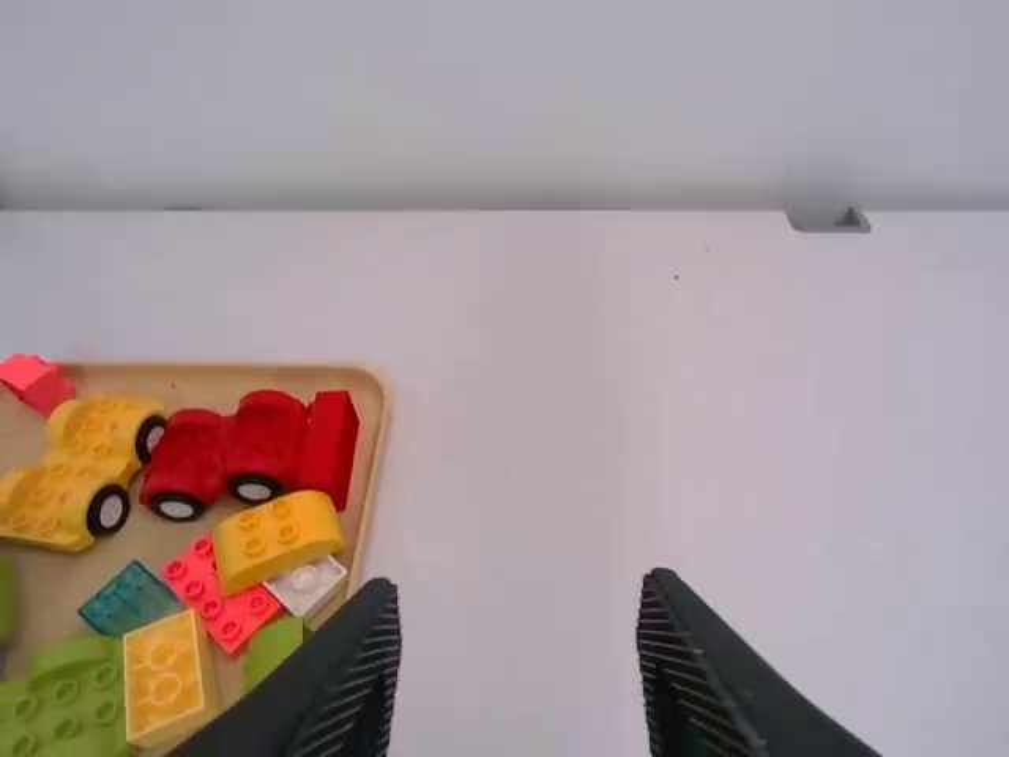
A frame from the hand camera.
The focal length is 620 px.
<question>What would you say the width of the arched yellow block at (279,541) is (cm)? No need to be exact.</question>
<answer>4 cm</answer>
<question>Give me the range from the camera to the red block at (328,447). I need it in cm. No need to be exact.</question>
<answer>34 cm</answer>
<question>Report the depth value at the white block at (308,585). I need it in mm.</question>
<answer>309 mm</answer>
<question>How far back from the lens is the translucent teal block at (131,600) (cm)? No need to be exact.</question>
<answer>29 cm</answer>
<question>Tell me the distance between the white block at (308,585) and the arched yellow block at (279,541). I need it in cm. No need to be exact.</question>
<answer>3 cm</answer>
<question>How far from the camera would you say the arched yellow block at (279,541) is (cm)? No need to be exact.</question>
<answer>30 cm</answer>
